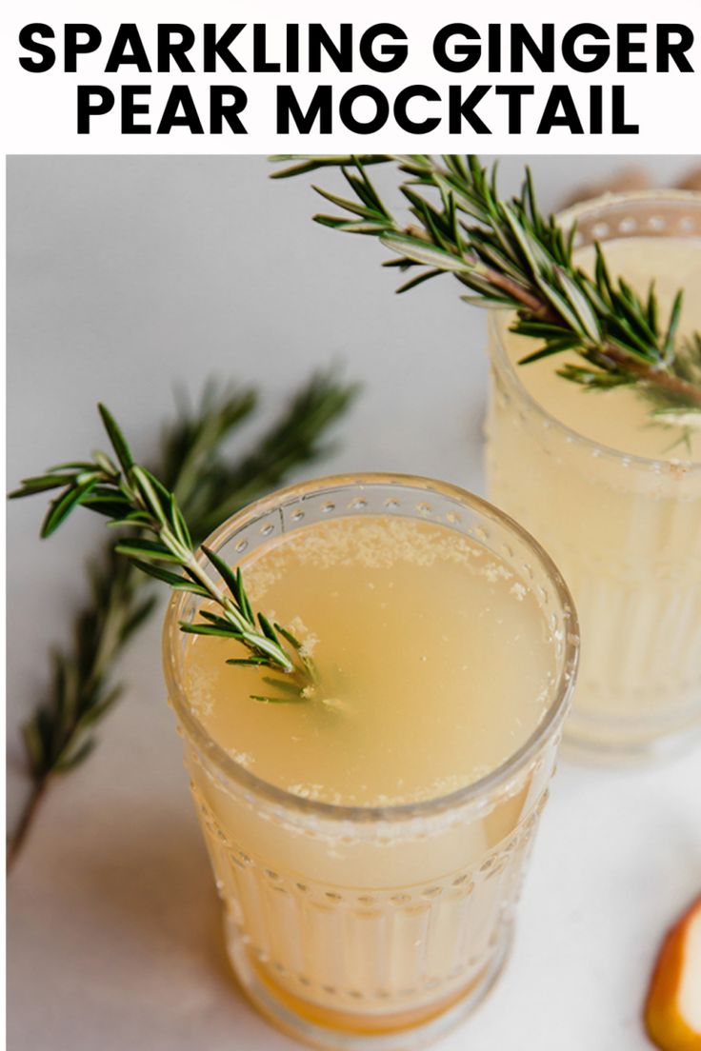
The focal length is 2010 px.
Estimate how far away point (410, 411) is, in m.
0.579
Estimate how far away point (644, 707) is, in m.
0.527
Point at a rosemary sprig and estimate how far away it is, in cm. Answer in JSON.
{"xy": [165, 547], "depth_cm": 39.7}
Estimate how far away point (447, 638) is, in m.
0.419
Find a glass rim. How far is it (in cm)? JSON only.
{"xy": [393, 809], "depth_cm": 37.9}
